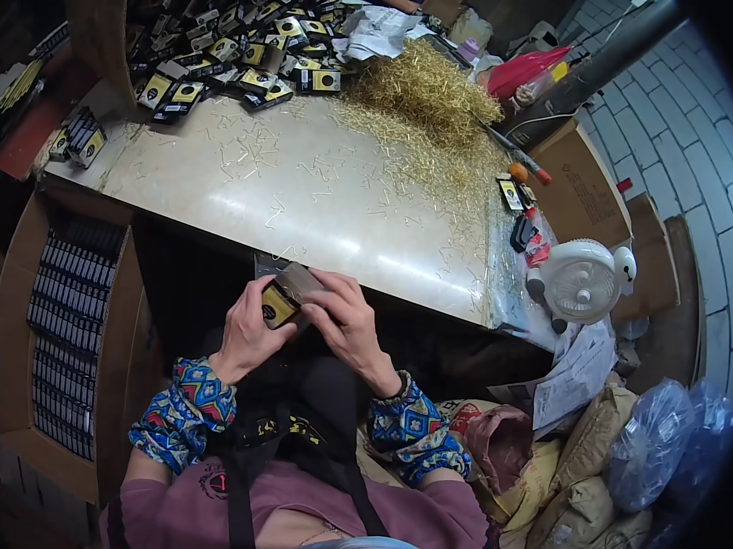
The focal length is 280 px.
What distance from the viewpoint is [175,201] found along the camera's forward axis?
354mm

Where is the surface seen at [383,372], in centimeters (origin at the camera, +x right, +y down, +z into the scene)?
(2.4, 12.8, 35.4)

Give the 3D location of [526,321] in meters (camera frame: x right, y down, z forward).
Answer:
(0.375, 0.109, 0.576)

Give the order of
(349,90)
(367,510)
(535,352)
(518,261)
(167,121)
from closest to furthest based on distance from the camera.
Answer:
(367,510) < (167,121) < (349,90) < (518,261) < (535,352)

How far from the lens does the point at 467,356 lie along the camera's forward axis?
1.01 metres

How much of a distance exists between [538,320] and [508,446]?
57.1cm

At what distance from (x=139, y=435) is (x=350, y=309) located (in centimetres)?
33.3

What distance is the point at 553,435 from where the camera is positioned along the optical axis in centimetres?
84.6

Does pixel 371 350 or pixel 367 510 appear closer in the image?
pixel 367 510

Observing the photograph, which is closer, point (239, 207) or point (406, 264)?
point (239, 207)

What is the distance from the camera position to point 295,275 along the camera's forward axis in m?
0.35

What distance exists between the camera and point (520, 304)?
0.59 meters

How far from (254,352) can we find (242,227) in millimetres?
188

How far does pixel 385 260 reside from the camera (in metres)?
0.47

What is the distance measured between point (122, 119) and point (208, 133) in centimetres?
21.0

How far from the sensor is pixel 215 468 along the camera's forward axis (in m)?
0.23

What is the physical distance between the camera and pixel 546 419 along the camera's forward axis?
693 mm

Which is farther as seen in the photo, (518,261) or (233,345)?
(518,261)

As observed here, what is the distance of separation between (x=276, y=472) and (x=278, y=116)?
58.4cm

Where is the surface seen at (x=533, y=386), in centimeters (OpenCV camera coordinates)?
(50.9, 33.3, 69.2)

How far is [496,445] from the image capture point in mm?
845

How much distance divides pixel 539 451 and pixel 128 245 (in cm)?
137.8

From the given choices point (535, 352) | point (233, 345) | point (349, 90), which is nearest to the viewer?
point (233, 345)
